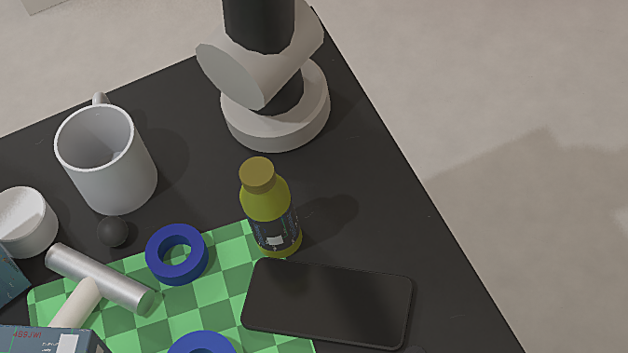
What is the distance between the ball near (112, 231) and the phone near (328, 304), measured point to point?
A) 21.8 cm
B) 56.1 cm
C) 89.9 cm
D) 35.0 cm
A
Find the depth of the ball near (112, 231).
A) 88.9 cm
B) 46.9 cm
A
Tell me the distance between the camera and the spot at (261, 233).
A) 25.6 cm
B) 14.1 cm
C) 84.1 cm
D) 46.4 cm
C
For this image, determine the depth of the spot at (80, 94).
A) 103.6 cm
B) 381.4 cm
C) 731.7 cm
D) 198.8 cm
D
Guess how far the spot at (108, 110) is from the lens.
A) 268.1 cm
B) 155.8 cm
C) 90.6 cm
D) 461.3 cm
C
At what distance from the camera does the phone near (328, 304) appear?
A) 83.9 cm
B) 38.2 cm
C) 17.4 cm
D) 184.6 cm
A
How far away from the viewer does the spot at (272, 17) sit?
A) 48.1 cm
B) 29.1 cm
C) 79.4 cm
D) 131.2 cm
C
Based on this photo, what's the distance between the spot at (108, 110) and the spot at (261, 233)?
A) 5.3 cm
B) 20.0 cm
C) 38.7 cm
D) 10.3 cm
B
